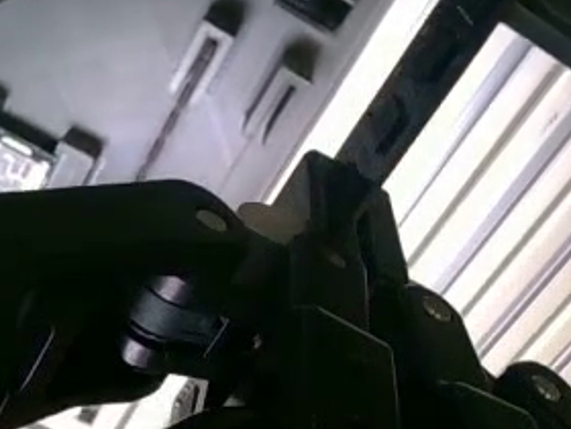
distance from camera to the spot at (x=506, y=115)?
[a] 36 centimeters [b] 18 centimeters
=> [a] 36 centimeters
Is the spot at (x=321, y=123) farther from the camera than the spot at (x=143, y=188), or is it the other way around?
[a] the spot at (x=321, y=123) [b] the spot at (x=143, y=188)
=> [a] the spot at (x=321, y=123)
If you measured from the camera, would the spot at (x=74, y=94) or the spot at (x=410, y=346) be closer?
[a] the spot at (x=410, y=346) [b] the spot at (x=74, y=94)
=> [a] the spot at (x=410, y=346)
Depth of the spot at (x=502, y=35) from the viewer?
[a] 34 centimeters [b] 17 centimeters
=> [a] 34 centimeters
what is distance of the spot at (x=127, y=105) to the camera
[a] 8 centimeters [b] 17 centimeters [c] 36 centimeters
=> [c] 36 centimeters
